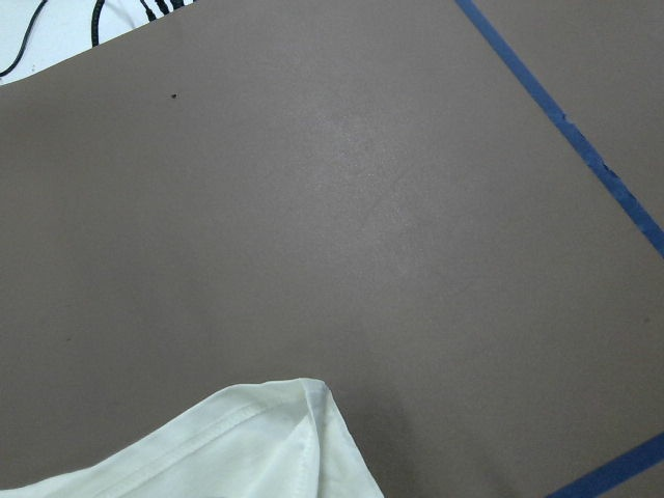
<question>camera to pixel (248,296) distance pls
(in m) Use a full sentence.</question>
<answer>Seen from the camera, pixel (248,296) lies at a depth of 0.278 metres.</answer>
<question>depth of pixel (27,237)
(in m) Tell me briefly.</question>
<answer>In camera coordinates, pixel (27,237) has a depth of 0.310 metres.</answer>
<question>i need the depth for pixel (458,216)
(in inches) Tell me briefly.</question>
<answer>The distance between the lens and pixel (458,216) is 11.1 inches.</answer>
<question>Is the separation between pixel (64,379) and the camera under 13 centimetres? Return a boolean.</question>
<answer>False</answer>
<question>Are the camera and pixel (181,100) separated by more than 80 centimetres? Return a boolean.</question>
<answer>False</answer>
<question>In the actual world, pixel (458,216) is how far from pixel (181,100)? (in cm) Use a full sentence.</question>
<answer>The direct distance between pixel (458,216) and pixel (181,100) works out to 20.7 centimetres.</answer>
